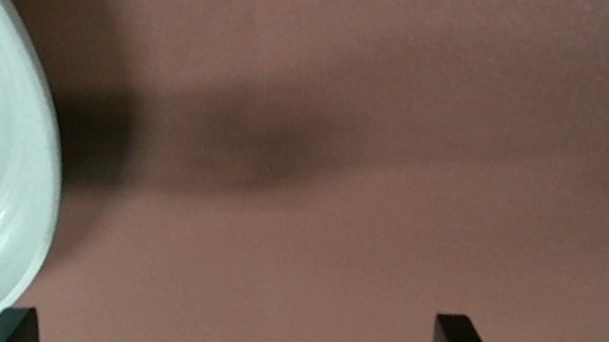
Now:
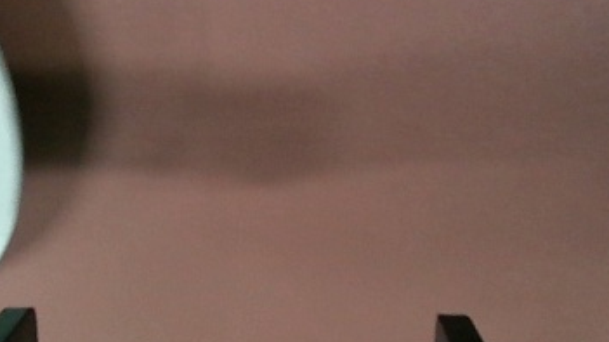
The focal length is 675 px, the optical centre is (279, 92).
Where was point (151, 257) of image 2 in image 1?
[201, 257]
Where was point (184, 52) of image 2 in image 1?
[229, 37]
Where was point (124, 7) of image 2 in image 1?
out of view
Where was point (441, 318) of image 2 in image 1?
on the gripper
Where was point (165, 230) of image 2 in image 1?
[214, 227]
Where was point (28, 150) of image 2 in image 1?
[67, 148]
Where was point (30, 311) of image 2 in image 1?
on the gripper
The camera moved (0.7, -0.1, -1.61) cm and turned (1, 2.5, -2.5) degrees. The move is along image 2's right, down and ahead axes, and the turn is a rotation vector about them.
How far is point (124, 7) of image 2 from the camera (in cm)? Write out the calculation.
Same point in image 1: out of view, so can't triangulate
Depth by eye ≈ 19.7 cm
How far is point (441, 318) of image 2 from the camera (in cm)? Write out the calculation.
Same point in image 1: it moves with the camera, so can't triangulate
Depth by eye ≈ 14.6 cm
